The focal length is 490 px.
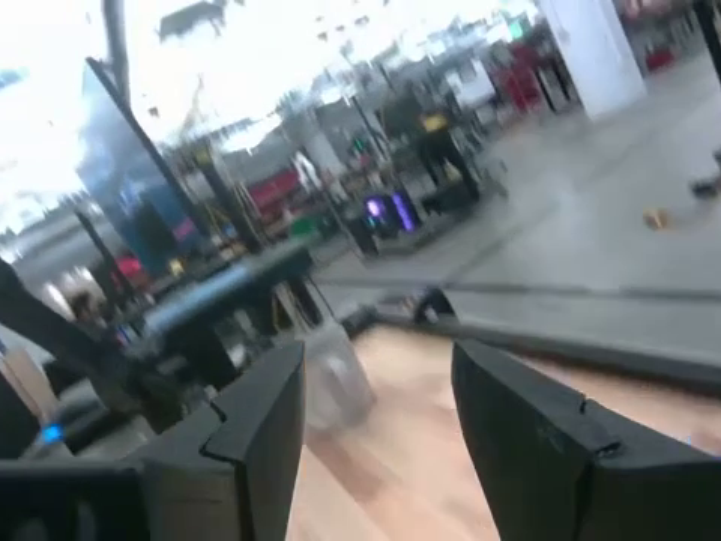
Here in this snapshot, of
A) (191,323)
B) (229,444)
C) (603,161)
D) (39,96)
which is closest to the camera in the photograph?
(229,444)

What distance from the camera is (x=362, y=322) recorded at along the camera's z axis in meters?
0.850

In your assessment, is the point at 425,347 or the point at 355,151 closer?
the point at 425,347

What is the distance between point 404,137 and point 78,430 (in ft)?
14.187

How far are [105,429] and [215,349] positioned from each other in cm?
27.8

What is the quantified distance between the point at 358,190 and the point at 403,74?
54.84 inches

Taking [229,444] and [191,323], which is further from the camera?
[191,323]

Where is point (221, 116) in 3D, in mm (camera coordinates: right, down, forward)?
(-1456, -1607, 5003)

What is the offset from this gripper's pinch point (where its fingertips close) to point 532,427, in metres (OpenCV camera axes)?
(0.021, 0.004, -0.037)

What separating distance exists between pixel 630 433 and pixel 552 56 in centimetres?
656.9

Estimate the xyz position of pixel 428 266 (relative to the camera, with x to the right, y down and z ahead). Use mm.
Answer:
(551, -30, 4037)

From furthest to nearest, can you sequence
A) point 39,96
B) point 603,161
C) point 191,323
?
point 603,161 > point 39,96 > point 191,323

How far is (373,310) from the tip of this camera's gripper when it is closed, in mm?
754

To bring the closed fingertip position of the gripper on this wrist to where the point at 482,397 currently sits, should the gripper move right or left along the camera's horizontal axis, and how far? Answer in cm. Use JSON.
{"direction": "right", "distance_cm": 1.8}

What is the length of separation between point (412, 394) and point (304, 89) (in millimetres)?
5120

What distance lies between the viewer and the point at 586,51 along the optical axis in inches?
193.67

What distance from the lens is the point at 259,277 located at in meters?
1.164

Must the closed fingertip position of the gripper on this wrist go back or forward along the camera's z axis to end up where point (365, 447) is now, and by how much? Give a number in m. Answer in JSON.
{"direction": "forward", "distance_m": 0.405}

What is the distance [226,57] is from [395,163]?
2.029m

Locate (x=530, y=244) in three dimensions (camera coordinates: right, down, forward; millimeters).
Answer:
(1157, -179, 3399)

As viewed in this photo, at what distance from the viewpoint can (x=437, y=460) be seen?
0.439 meters

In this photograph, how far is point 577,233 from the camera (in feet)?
10.419

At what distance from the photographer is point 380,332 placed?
801 mm

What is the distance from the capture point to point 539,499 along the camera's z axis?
7.2 centimetres

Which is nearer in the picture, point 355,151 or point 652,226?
point 652,226

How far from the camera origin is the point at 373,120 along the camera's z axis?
5280 millimetres

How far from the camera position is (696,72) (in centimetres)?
535.2
